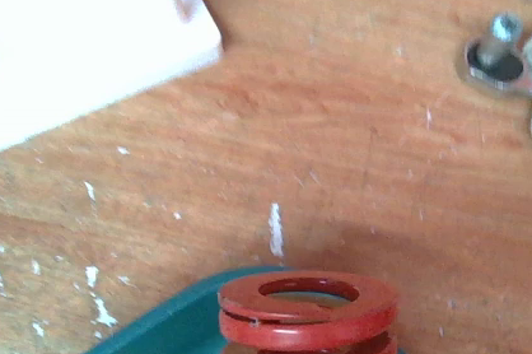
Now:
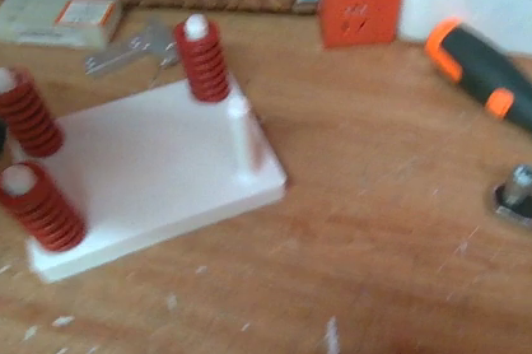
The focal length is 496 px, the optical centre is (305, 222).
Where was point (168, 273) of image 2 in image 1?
[84, 156]
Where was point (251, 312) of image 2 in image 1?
[183, 199]
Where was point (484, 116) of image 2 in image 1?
out of view
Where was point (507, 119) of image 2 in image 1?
out of view
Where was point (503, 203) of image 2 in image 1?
[477, 63]
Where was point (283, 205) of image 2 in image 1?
[218, 71]
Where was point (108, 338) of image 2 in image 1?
[18, 234]
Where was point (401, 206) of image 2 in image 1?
[358, 70]
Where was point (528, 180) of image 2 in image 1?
[508, 34]
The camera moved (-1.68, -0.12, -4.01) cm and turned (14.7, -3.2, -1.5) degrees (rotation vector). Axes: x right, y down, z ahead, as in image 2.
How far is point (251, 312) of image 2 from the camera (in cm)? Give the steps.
Match in image 1: (183, 199)
Lens distortion: small
Without the rotation = (183, 199) rotated by (-14.7, 3.2, 1.5) degrees = (209, 324)
Shift in x = 209 - 251 = -42 px
Pixels from centre = 209 - 305 = -96 px
Depth = (focal length * move right - pixels from centre * move ahead) / shift = (496 * (-1.68) - (-96) * (-4.01)) / (-42) = (-833.28 - 384.96) / (-42) = -1218.24 / (-42) = 29.0 cm
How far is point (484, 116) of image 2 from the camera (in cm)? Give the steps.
Match in image 1: out of view, so can't triangulate
Depth: about 36.9 cm
